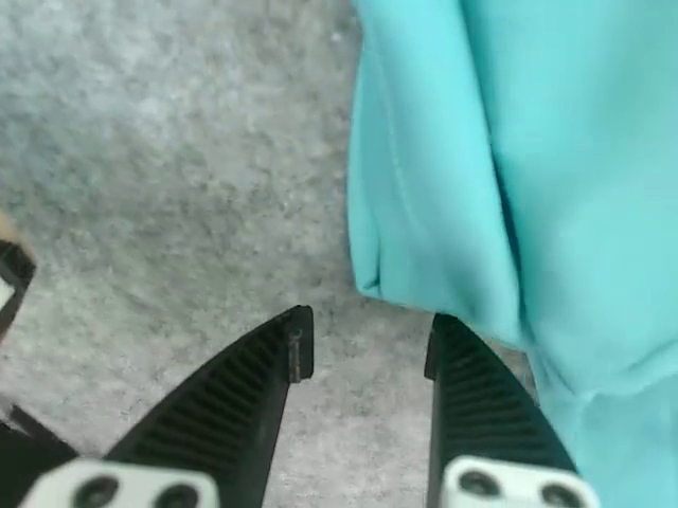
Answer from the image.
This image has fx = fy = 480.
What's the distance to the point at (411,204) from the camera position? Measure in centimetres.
Around 10.8 centimetres.
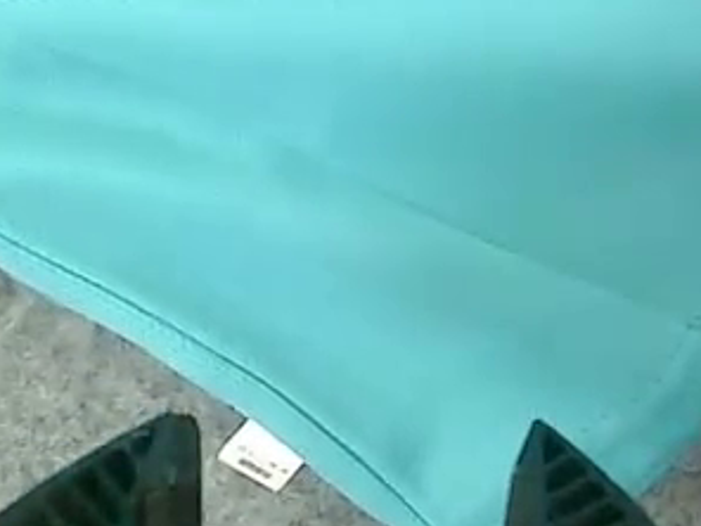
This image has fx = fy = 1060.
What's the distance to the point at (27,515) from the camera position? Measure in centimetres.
Around 10.5 centimetres.
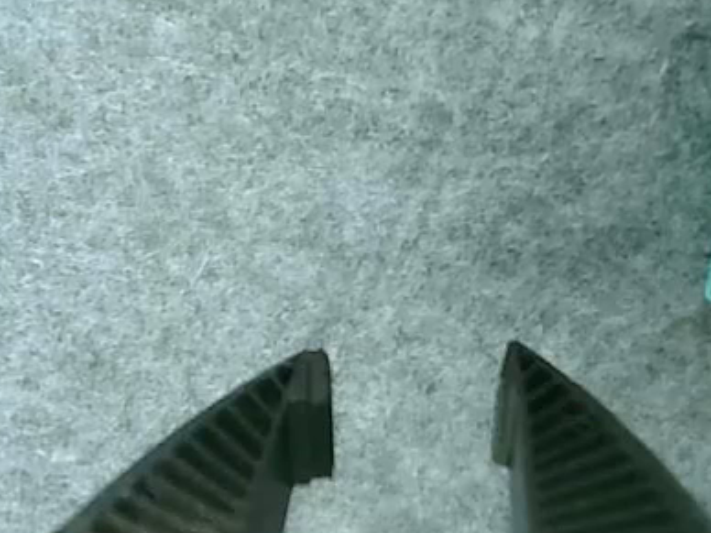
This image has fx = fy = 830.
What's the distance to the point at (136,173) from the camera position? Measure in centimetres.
Around 18.1 centimetres.
